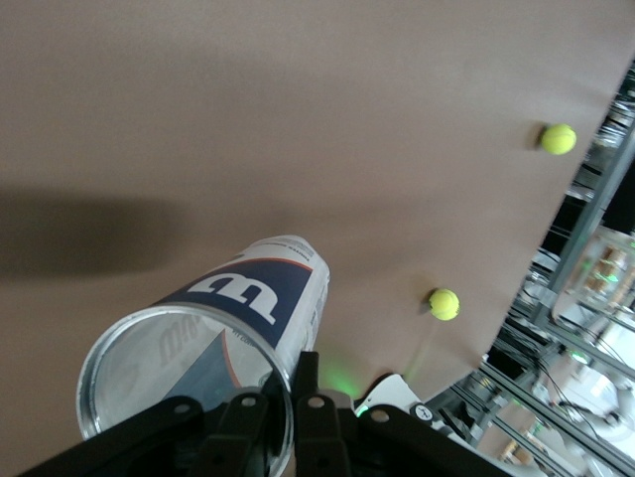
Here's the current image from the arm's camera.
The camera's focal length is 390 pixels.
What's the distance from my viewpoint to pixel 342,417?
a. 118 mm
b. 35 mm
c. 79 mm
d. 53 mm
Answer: a. 118 mm
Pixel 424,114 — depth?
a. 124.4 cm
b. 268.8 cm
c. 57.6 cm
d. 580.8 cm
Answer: c. 57.6 cm
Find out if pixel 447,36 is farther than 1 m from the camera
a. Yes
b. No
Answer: b. No
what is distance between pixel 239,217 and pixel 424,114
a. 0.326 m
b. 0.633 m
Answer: a. 0.326 m
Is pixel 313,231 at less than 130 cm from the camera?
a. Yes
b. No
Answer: a. Yes
